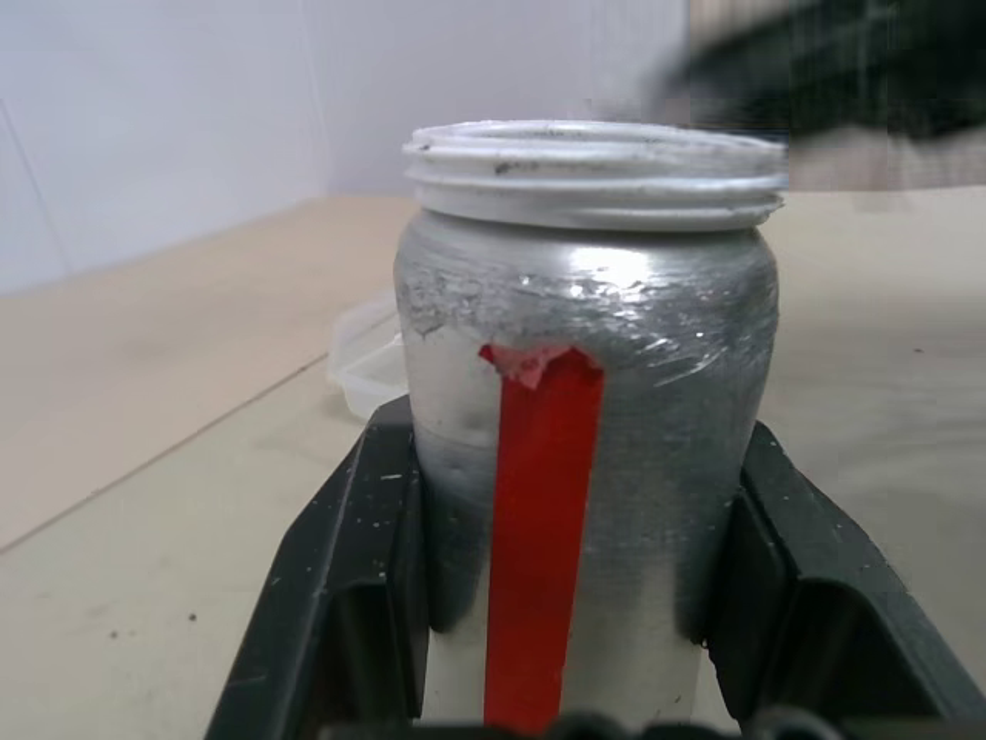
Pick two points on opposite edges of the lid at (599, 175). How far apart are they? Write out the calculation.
Actual span ≈ 3.8 cm
Endpoints: (409, 168), (786, 182)
Span in pixels = √((786 - 409)² + (182 - 168)²) = 377 px
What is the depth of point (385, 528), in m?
0.063
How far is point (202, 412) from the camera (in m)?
0.282
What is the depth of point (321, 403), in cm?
28.1
